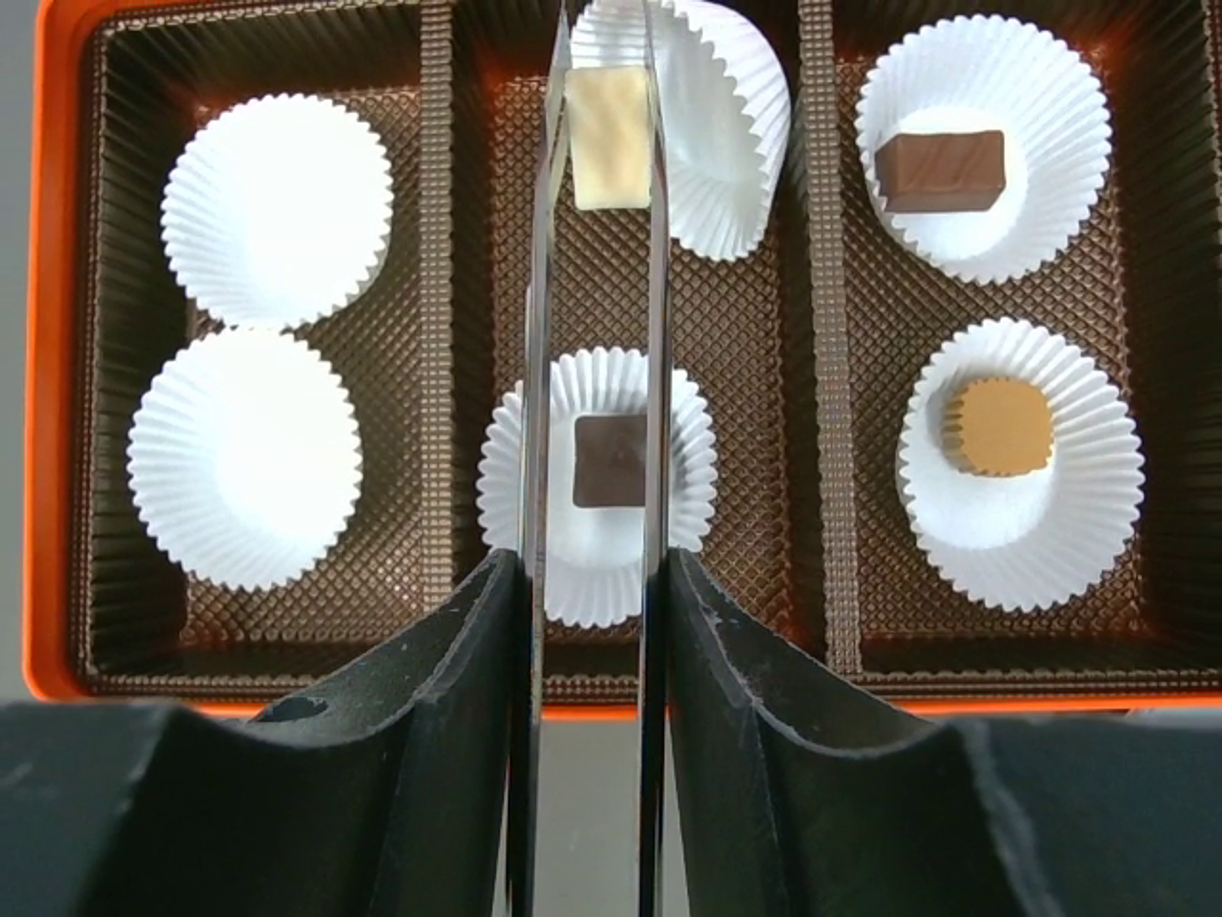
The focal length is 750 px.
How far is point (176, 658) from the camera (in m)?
0.221
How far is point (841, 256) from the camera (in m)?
0.193
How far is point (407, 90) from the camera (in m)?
0.238
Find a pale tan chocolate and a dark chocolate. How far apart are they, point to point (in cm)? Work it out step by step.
Pale tan chocolate: pixel (999, 421), depth ~ 21.0 cm
Dark chocolate: pixel (930, 172), depth ~ 21.8 cm
Difference across the image ~ 7.5 cm
Depth difference = 21.8 - 21.0 = 0.8 cm
Total distance = sqrt(difference across the image**2 + depth difference**2) = sqrt(7.5**2 + 0.8**2) = 7.5 cm
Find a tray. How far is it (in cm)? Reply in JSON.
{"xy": [804, 339], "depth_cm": 20.2}
